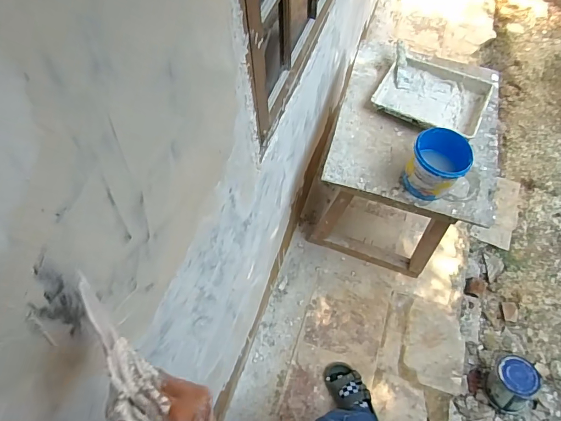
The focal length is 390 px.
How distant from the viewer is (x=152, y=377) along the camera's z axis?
34.2cm

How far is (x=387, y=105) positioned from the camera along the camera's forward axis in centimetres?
129.7

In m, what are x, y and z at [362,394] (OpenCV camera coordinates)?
(0.285, 0.629, 1.352)

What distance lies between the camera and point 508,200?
1.93m

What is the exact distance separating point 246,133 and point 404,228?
1153 mm

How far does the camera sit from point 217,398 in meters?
1.23

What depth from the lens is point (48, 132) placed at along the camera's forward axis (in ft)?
1.04

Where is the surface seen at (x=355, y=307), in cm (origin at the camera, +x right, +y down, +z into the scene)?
(29.9, 37.9, 154.0)

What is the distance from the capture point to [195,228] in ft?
2.19

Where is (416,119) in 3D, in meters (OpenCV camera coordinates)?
(0.449, -0.299, 1.250)

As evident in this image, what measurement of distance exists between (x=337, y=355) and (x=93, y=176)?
1.27 meters

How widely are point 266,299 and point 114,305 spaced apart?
1.01 metres

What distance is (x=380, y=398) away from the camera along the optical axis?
140.6 cm

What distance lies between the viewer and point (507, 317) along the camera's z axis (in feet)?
5.49

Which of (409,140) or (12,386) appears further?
(409,140)

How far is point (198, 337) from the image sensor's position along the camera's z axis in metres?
0.84

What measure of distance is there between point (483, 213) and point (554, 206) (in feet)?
3.74

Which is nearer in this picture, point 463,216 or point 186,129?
point 186,129

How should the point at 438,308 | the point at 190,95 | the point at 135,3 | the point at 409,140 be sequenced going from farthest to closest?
the point at 438,308, the point at 409,140, the point at 190,95, the point at 135,3

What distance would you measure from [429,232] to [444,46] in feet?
4.96

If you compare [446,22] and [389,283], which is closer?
[389,283]

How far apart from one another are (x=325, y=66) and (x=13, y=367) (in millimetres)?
1170

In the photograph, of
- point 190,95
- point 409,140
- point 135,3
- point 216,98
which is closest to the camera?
point 135,3
